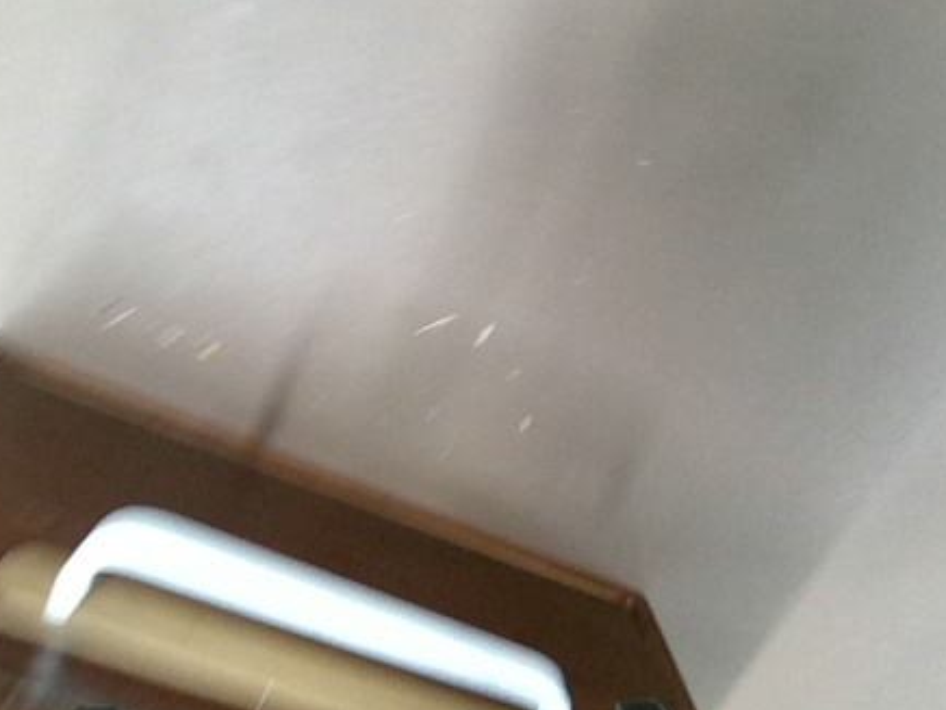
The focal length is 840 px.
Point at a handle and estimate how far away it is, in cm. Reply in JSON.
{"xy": [142, 543], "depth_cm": 24.2}
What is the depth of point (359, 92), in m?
0.347
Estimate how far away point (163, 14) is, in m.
0.334
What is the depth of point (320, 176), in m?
0.359
